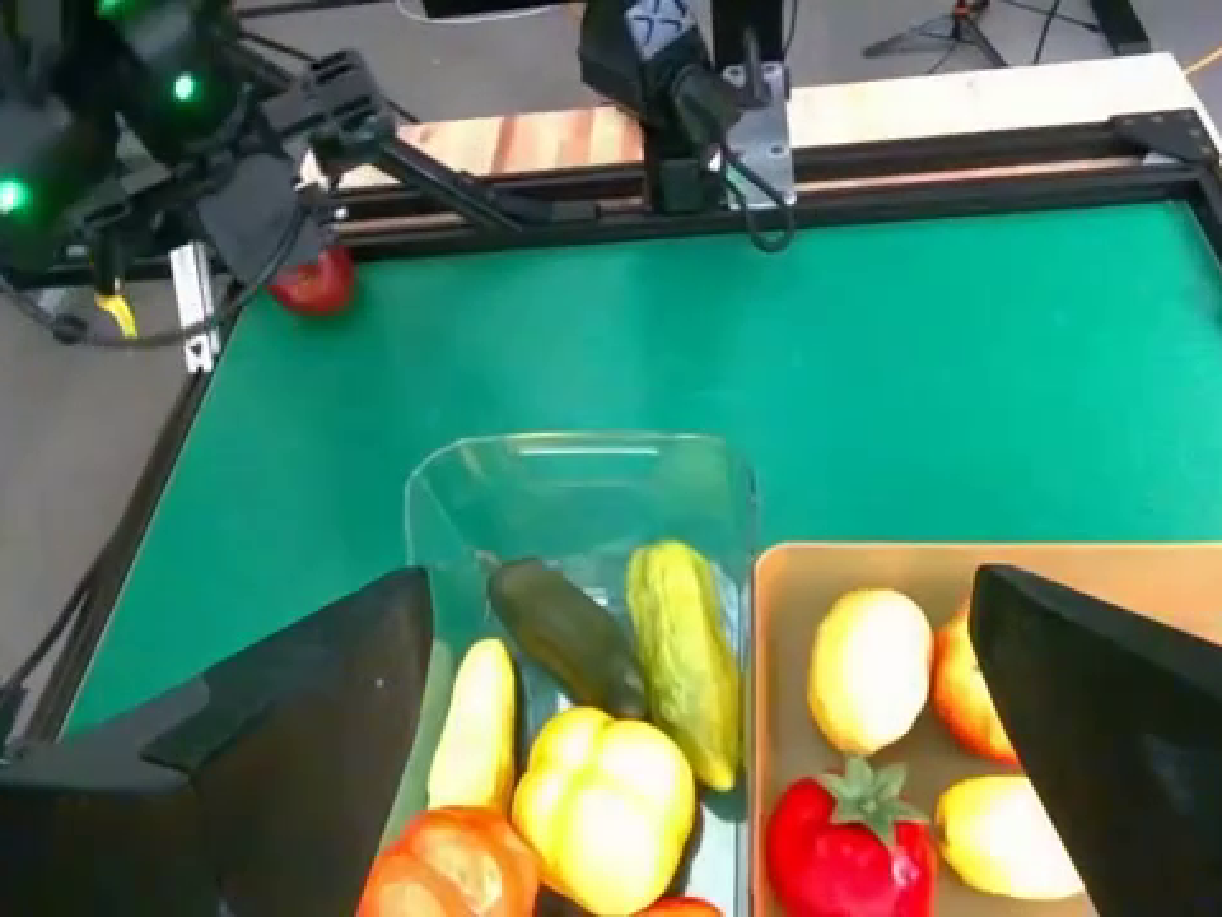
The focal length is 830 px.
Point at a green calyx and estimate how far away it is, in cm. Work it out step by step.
Location: (869, 806)
Edges: (854, 756), (889, 844)
Span in pixels = sqrt((889 - 854)^2 + (844 - 756)^2) = 95 px
True span ≈ 3.7 cm
Depth = focal length * true span / span in pixels = 830 * 3.7 / 95 = 32.3 cm
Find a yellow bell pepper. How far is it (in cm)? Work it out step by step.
Location: (604, 806)
Edges: (521, 779), (682, 843)
Span in pixels = sqrt((682 - 521)^2 + (843 - 779)^2) = 173 px
True span ≈ 7.2 cm
Depth = focal length * true span / span in pixels = 830 * 7.2 / 173 = 34.5 cm
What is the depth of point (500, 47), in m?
2.411
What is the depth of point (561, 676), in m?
0.410
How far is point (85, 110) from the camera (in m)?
0.348
